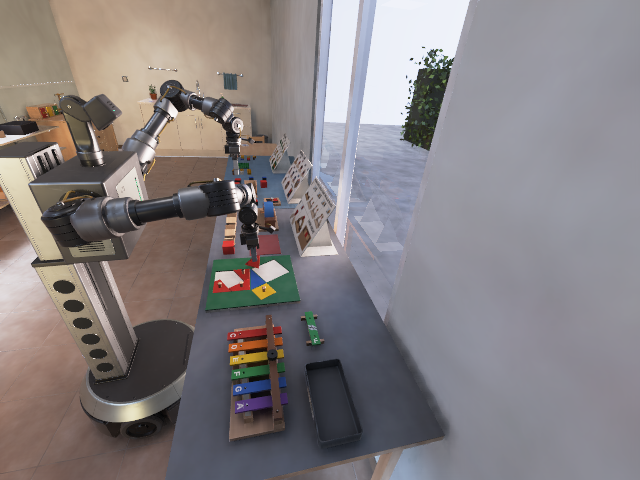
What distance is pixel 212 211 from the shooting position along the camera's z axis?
0.777 metres

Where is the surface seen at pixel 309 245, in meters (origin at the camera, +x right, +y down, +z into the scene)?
(-0.054, 0.028, 1.427)

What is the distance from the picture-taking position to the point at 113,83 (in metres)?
4.857

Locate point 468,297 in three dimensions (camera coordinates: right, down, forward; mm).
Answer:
(338, 131, 636)

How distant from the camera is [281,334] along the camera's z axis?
0.947m

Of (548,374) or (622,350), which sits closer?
(622,350)

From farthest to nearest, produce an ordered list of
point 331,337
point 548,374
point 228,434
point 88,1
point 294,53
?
point 88,1
point 294,53
point 331,337
point 228,434
point 548,374

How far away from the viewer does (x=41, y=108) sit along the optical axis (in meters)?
3.698

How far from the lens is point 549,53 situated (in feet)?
1.442

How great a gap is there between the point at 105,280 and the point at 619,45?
1563 millimetres

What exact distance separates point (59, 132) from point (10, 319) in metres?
3.230

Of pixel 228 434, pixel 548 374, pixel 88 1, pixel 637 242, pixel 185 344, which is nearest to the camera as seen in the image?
pixel 637 242

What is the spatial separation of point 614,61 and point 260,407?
2.955 feet

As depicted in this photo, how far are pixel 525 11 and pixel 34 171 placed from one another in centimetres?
123.9

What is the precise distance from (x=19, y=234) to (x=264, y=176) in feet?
8.026

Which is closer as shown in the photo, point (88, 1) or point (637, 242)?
point (637, 242)

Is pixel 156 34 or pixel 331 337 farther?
pixel 156 34

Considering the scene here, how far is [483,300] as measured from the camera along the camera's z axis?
59.4 cm

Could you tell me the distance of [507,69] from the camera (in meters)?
0.512

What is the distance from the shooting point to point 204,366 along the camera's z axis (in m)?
0.826

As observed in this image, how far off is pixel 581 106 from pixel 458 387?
2.042 feet

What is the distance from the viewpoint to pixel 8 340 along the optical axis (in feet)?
5.496

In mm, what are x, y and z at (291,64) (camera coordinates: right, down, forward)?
(-298, -1836, 2918)
